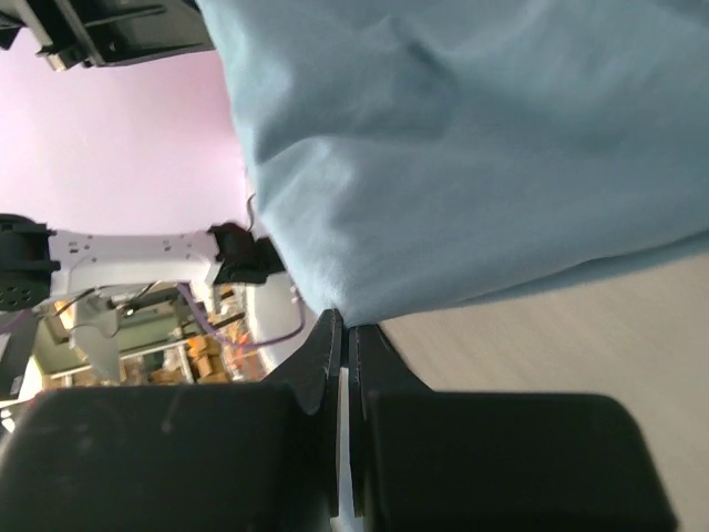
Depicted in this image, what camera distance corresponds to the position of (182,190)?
2.896 ft

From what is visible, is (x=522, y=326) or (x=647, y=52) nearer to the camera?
(x=647, y=52)

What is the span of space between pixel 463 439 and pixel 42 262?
0.557 meters

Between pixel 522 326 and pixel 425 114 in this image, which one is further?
pixel 522 326

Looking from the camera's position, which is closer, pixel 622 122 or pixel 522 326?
pixel 622 122

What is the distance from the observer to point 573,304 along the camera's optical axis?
27.7 cm

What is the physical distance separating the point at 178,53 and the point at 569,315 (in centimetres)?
29.4

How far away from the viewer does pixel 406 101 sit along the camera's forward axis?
22.1 cm

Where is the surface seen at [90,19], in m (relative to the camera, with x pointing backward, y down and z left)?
(-0.244, -0.140, 0.151)

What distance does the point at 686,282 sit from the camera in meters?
0.216

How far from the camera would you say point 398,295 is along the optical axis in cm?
14.2

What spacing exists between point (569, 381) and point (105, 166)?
81.3 centimetres

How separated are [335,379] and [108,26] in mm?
273

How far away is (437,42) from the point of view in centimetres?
22.8

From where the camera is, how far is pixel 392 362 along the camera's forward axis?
0.310ft

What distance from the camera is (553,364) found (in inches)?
11.87

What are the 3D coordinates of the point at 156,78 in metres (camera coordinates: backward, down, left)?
(-0.722, -0.314, 0.335)

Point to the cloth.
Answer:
(466, 166)
